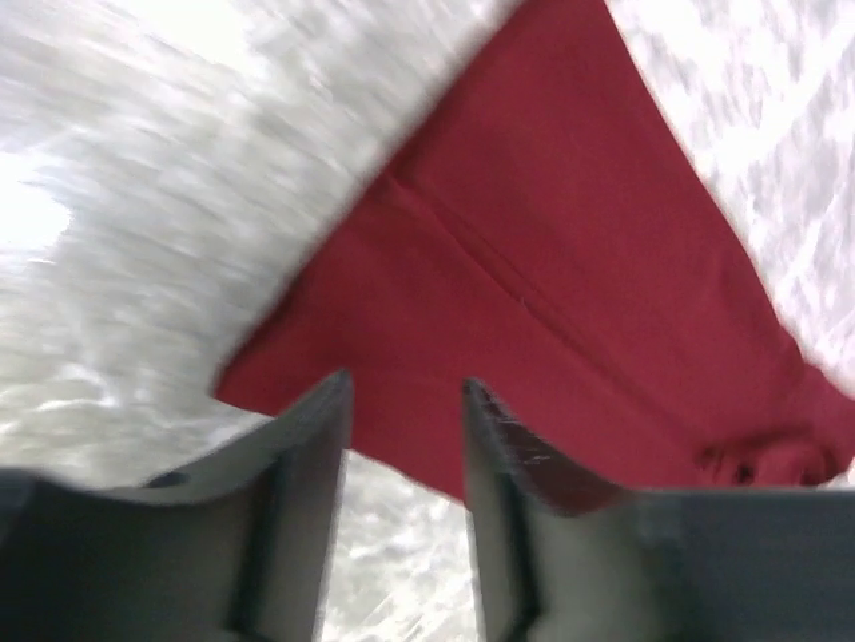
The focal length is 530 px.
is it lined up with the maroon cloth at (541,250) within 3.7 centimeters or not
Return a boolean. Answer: false
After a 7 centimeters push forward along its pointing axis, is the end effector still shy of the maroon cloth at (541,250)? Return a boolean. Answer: true
